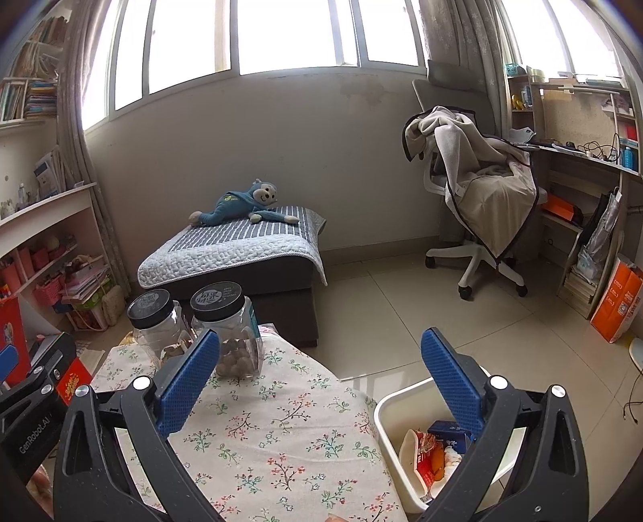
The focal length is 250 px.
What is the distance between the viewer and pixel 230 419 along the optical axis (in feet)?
1.062

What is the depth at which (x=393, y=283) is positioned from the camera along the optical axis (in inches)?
44.76

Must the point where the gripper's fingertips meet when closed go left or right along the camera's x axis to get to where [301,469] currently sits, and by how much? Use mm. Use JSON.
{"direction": "left", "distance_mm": 29}

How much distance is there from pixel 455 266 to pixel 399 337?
0.643 meters

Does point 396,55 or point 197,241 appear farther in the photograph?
point 396,55

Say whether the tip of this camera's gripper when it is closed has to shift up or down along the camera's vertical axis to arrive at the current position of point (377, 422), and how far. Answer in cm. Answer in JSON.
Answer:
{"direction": "down", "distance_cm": 19.8}

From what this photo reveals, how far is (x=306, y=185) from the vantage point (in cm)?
118.2

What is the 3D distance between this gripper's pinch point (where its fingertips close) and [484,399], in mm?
87

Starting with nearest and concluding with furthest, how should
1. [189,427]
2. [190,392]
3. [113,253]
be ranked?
[190,392]
[189,427]
[113,253]

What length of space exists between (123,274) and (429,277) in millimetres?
1695

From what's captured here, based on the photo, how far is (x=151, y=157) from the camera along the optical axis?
966mm

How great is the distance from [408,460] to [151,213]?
145.6 centimetres

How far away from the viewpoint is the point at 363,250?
1366mm

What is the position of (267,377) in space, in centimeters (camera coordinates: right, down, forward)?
(-9.8, 20.6, 40.3)

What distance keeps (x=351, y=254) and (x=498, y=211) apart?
82.3 cm

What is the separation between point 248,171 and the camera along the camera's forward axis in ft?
3.625

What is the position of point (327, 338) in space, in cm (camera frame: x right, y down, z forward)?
(2.0, 27.0, 86.0)

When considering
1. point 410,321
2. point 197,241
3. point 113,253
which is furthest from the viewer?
point 113,253

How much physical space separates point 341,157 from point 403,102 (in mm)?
471

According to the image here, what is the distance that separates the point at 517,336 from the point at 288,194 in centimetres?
119.7

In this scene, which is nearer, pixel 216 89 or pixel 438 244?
pixel 216 89

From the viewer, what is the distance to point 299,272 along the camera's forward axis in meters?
0.663

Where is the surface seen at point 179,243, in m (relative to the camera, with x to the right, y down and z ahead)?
(-0.491, -0.066, 0.752)

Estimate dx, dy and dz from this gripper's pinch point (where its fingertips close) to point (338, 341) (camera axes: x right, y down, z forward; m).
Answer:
(0.058, 0.241, 0.708)

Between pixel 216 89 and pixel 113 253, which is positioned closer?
pixel 216 89

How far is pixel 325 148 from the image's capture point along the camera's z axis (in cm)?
112.1

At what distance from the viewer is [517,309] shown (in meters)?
0.816
